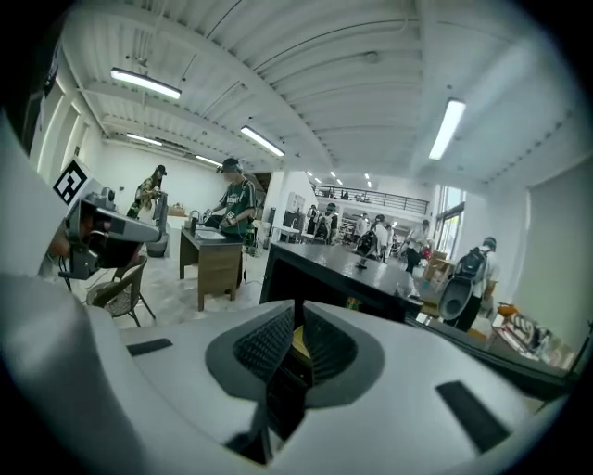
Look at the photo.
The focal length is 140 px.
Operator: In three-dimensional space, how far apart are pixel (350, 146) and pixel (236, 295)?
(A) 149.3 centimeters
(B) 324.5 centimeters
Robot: B
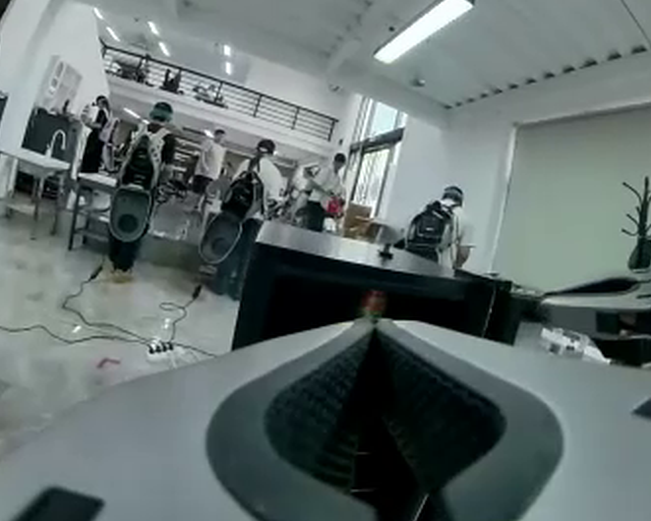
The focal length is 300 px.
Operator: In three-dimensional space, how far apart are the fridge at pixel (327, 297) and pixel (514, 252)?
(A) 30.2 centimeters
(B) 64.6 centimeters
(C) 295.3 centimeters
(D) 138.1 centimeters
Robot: C
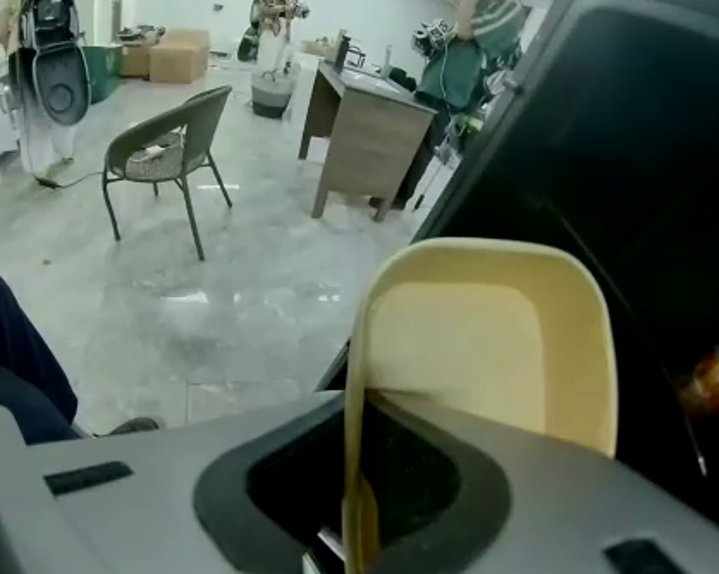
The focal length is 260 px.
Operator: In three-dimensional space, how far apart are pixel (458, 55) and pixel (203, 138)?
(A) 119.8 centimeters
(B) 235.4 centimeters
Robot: A
